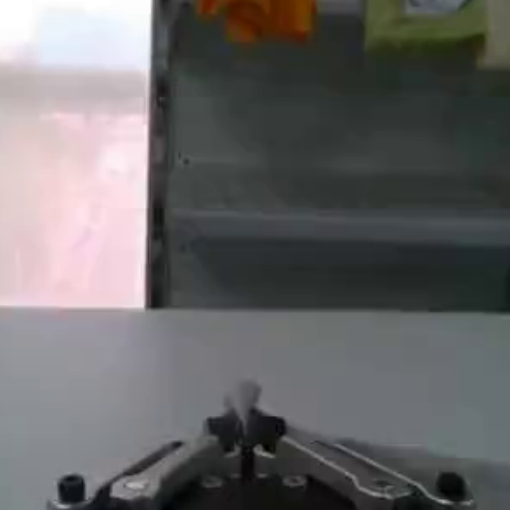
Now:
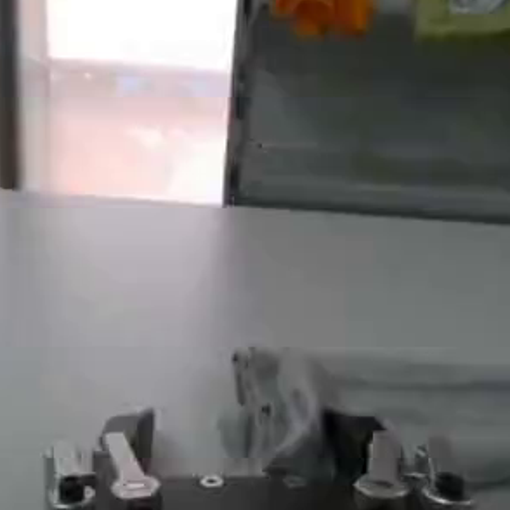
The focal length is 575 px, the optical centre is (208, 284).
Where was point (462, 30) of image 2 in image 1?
[419, 35]
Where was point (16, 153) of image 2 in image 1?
out of view
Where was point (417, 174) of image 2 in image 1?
[365, 194]
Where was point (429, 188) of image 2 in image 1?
[382, 214]
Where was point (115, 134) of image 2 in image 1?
[18, 146]
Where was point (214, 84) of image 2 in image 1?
[130, 87]
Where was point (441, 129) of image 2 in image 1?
[385, 138]
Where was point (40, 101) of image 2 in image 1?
out of view
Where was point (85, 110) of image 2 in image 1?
out of view
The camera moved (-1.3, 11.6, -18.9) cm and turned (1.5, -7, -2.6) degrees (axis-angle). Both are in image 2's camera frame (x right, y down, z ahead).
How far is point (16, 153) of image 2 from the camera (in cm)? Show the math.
In image 1: out of view, so can't triangulate
Depth ≈ 178.2 cm
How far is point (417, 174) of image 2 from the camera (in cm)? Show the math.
In image 1: (365, 194)
Lens distortion: small
Corrected for the turn = (365, 194) rotated by (-1.5, 7, 2.6) degrees = (447, 215)
Parallax in y = 215 − 174 = 41 px
Pixels from centre = 215 − 284 = -69 px
Depth = (focal length × move down − pixels from centre × move ahead) ÷ parallax = (575 × 11.6 − (-69) × (-18.9)) ÷ 41 = (6670 − 1304.1) ÷ 41 = 5365.9 ÷ 41 = 130.9 cm
